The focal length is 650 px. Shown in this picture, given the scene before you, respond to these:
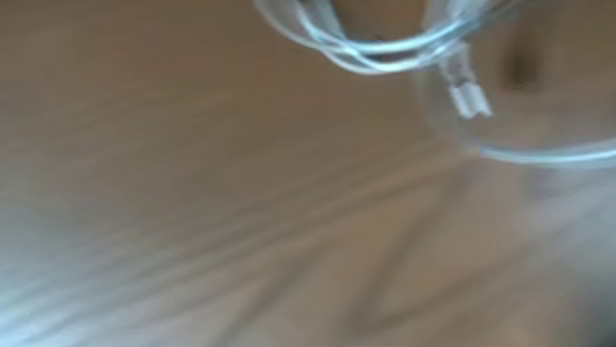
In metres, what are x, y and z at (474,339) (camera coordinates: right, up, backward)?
(0.095, -0.095, -0.375)

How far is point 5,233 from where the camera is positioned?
0.227 m

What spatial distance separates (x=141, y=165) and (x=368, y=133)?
0.369 feet

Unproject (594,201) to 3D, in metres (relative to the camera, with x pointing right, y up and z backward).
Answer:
(0.184, -0.018, -0.423)

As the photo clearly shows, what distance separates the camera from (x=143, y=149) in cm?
25.2

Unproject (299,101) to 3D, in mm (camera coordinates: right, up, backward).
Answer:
(-4, 32, -289)

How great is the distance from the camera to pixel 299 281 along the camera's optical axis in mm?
302

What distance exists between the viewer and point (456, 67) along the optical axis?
339 mm

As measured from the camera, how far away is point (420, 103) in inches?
12.94

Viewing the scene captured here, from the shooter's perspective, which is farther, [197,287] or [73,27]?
[197,287]

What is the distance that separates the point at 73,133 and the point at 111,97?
20mm

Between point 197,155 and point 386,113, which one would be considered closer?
point 197,155

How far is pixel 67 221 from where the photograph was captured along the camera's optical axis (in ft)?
0.785

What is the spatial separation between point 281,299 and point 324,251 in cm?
3.0

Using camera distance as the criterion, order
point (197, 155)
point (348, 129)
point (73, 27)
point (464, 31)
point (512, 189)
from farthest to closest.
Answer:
point (512, 189)
point (464, 31)
point (348, 129)
point (197, 155)
point (73, 27)

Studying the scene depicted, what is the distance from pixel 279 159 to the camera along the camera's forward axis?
11.31 inches

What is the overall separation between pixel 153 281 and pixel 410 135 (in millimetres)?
146

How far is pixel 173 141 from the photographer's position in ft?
0.847

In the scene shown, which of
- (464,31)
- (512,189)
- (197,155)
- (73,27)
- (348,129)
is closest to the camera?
(73,27)

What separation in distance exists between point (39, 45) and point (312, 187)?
131mm

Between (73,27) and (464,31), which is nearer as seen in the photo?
(73,27)

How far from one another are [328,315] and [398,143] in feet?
0.298

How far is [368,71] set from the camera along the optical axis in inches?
12.13
